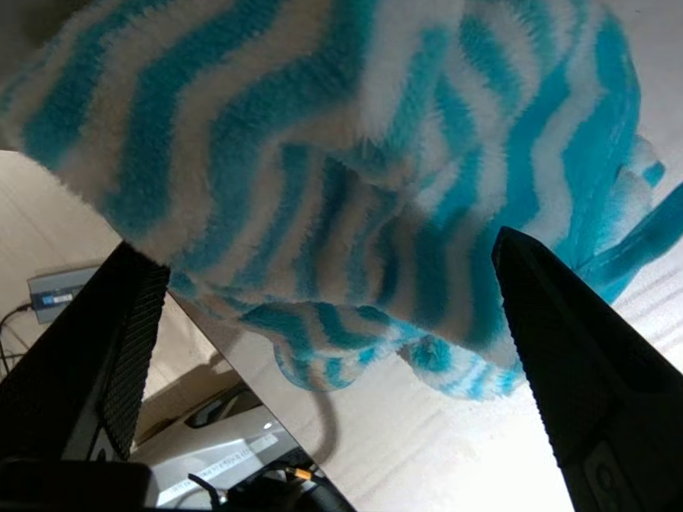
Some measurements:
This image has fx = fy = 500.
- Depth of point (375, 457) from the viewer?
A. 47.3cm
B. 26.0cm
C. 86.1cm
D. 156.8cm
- B.
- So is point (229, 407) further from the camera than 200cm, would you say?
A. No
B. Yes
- A.
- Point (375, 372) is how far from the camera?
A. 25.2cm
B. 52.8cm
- A.
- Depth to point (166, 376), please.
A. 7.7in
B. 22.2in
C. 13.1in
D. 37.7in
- D.
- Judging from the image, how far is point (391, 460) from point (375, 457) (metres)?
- 0.008m
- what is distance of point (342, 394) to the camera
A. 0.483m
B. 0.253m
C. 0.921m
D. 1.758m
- B.
